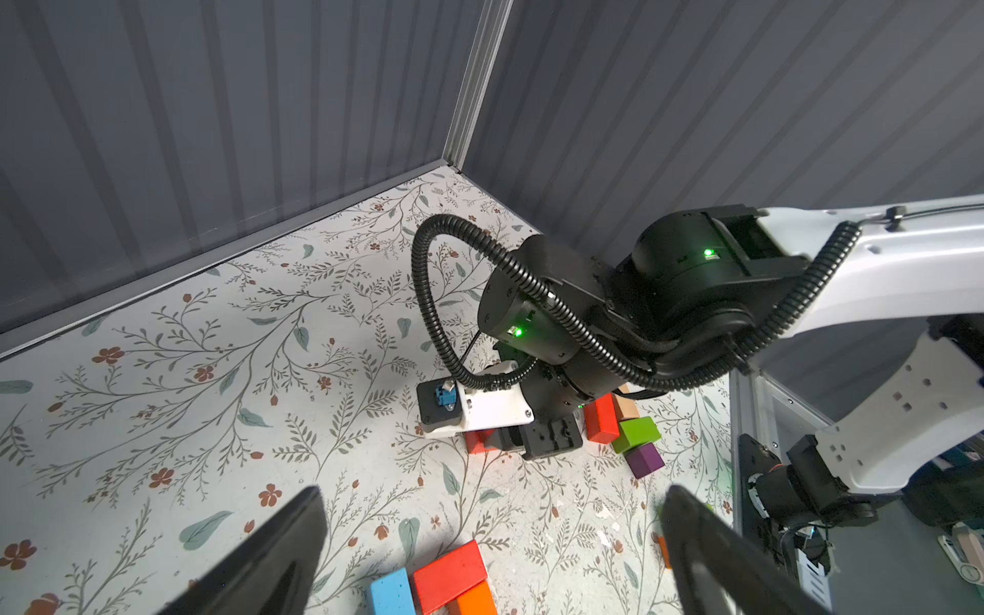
jaw tips to the red block @ (456, 573) forward along the gripper's pointing direction	3.9 in
jaw tips to the green brick forward along the gripper's pointing direction	10.7 in
the green brick L/R of the gripper	right
Wrist camera up/down from the gripper axis toward the red block @ (456, 573)	down
gripper lateral delta to the red block @ (456, 573)	1.2 in to the left
